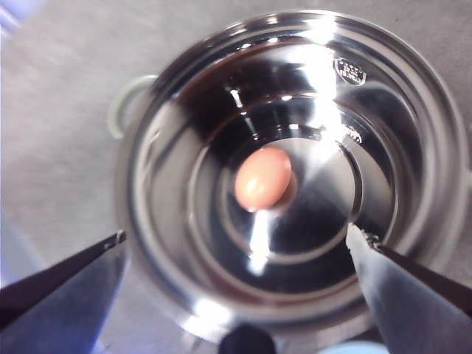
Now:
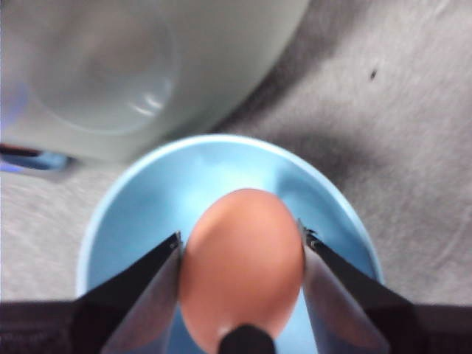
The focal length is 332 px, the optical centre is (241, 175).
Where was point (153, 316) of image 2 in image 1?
on the gripper
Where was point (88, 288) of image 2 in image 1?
on the gripper
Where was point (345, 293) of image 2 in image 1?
on the gripper
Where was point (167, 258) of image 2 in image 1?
on the gripper
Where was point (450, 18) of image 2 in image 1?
out of view
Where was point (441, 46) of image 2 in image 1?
out of view
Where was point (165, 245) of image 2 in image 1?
on the gripper
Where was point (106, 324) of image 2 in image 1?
on the gripper
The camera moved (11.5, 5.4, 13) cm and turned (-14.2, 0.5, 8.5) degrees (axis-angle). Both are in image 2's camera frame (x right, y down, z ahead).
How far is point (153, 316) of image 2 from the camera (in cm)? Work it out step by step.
Match in image 1: it moves with the camera, so can't triangulate
Depth by eye ≈ 9.5 cm
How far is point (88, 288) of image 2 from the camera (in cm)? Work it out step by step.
Match in image 1: it moves with the camera, so can't triangulate
Depth by eye ≈ 8.6 cm
